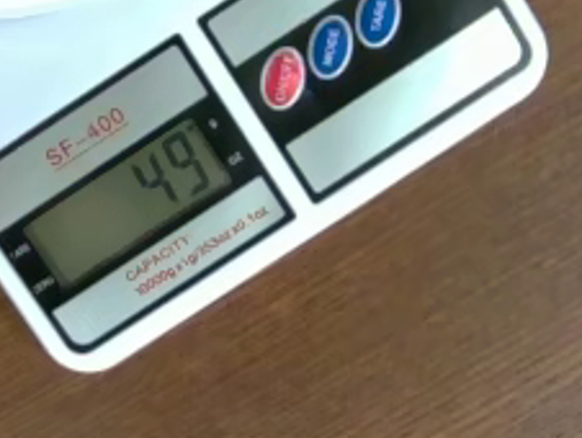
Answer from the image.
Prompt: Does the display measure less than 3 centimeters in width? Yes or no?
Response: Yes.

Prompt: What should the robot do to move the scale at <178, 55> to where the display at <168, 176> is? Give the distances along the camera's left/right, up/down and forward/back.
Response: 0.3 centimeters left, 3.0 centimeters down, 0.3 centimeters forward.

